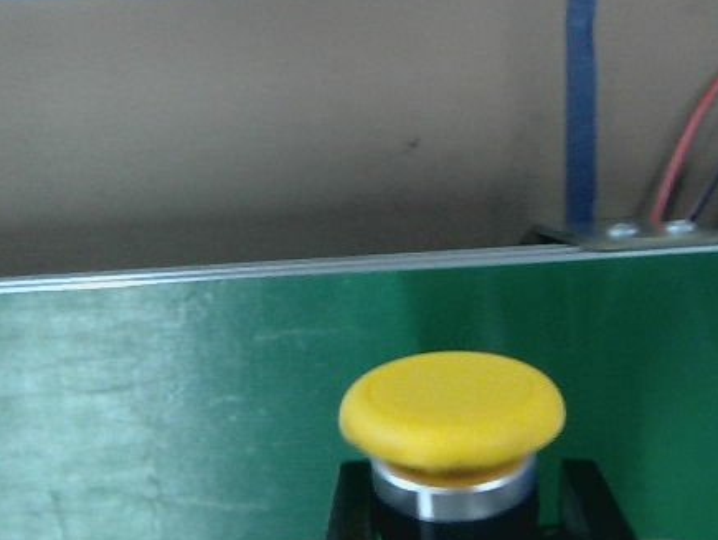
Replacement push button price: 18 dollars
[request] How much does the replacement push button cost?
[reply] 18 dollars
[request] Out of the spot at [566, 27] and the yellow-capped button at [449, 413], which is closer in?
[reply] the yellow-capped button at [449, 413]
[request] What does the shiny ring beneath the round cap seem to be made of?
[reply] Silver-coloured metal
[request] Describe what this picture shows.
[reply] A round yellow cap on a silver ring, with black parts around it, sits in front of a green panel, with a grey-brown surface, a blue strip and thin wires behind.
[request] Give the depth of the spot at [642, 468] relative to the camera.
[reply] 19.1 centimetres
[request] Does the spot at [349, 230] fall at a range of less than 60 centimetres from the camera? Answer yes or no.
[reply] yes
